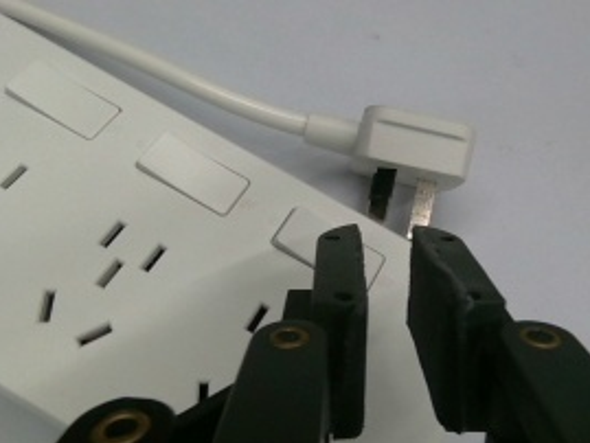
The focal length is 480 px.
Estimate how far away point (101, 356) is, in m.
0.113
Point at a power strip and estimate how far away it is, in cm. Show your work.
Position in the image: (99, 237)
Edge pixels: (59, 420), (217, 136)
Apparent size = sqrt((217 - 59)^2 + (420 - 136)^2) = 325 px
Real size: about 8.4 cm
Depth = focal length * real size / apparent size = 480 * 8.4 / 325 = 12.4 cm
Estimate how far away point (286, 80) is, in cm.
18.6
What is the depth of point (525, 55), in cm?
21.5
